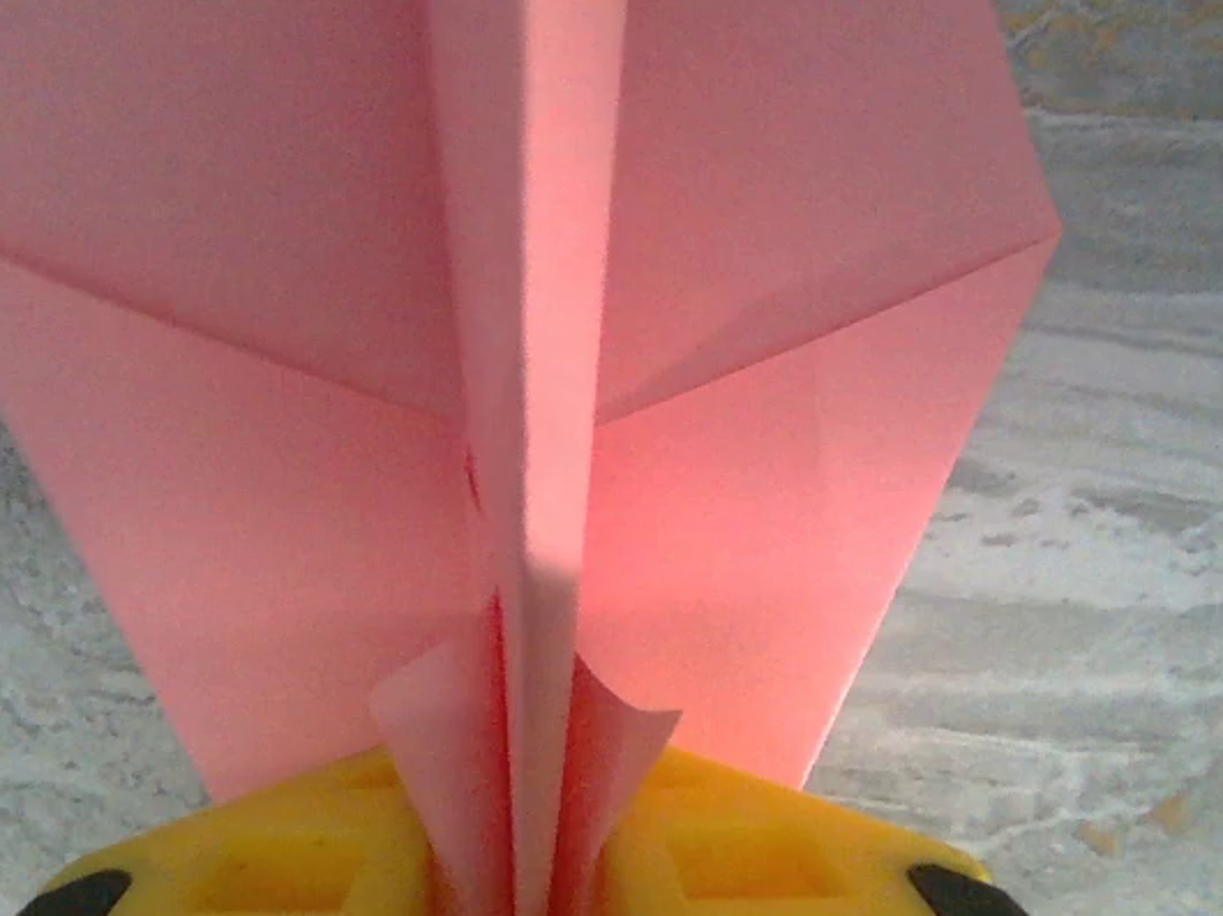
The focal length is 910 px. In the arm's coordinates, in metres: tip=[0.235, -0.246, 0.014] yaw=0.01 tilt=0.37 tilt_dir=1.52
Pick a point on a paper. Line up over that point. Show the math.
Paper: at (471, 287)
Going straight down, the gripper lands at: (513, 780)
Offset right in the image ≈ -0.004 m
Offset up in the image ≈ 0.049 m
Image right, in the arm's axes = (cos(yaw), sin(yaw)) = (cos(0.01), sin(0.01)) = (1.000, 0.010)
Image up, in the arm's axes = (-sin(yaw), cos(yaw)) = (-0.010, 1.000)
Move = offset right × image right + offset up × image up = -0.004 × (1.000, 0.010) + 0.049 × (-0.010, 1.000) = (-0.004, 0.049) m
Goal = tip + move = (0.235, -0.246) + (-0.004, 0.049) = (0.231, -0.197) m
Distance to move = √((-0.004)² + 0.049²) = 0.049 m
Lined up before the move (within 0.02 m)? 0.049 ≥ 0.02, so no
